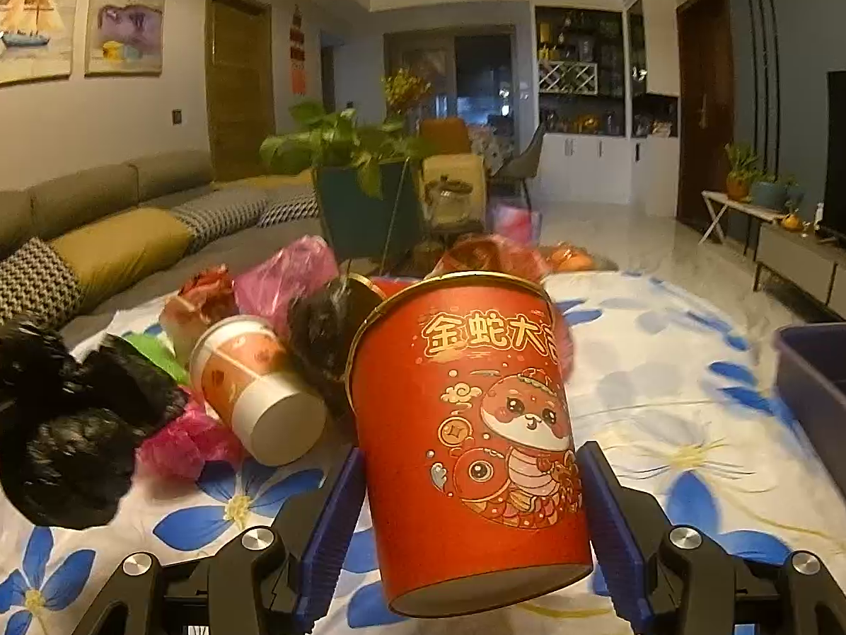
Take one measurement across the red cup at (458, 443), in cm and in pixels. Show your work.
Physical span ~ 5.2 cm
Opposite edges: (366, 457), (569, 427)
Span in the image = sqrt((569 - 366)**2 + (457 - 427)**2) = 205 px
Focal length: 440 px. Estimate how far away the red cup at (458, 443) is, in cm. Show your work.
Distance = focal length * physical span / span in the image = 440 * 5.2 / 205 = 11.2 cm
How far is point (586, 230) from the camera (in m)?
3.35
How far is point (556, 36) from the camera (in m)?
3.96
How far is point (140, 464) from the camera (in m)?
0.23
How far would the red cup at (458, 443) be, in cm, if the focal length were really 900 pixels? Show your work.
Distance = focal length * physical span / span in the image = 900 * 5.2 / 205 = 22.8 cm
